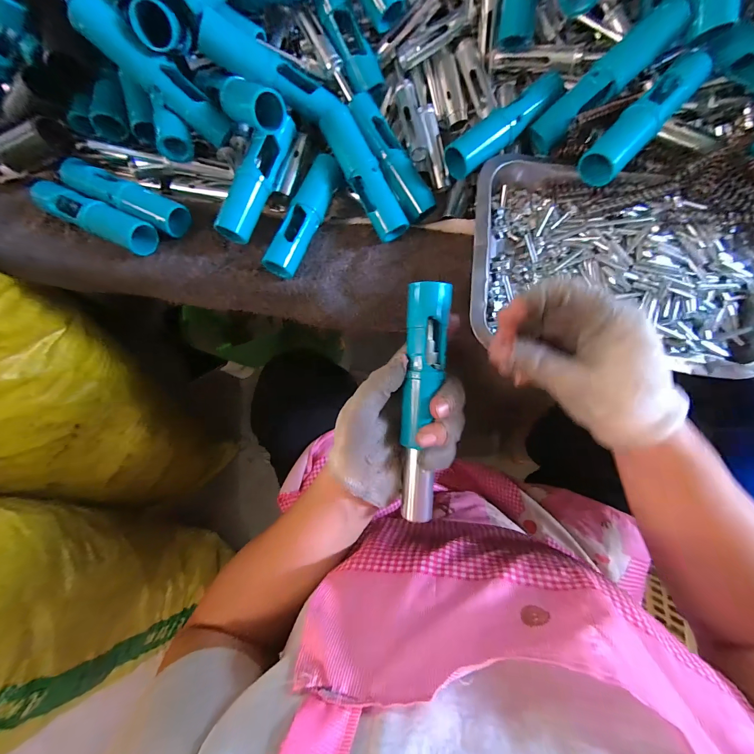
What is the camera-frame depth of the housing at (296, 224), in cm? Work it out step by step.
Edge pixels: (333, 157), (275, 275)
Actual size across the view ≈ 12.2 cm
Size in pixels = sqrt((333 - 275)^2 + (275 - 157)^2) = 131 px
Focal length ≈ 340 px
Distance from the camera = focal length * actual size / size in pixels = 340 * 12.2 / 131 = 31.7 cm
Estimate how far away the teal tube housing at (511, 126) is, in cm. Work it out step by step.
Edge pixels: (447, 169), (563, 82)
Actual size across the view ≈ 12.9 cm
Size in pixels = sqrt((563 - 447)^2 + (169 - 82)^2) = 145 px
Distance from the camera = focal length * actual size / size in pixels = 340 * 12.9 / 145 = 30.2 cm
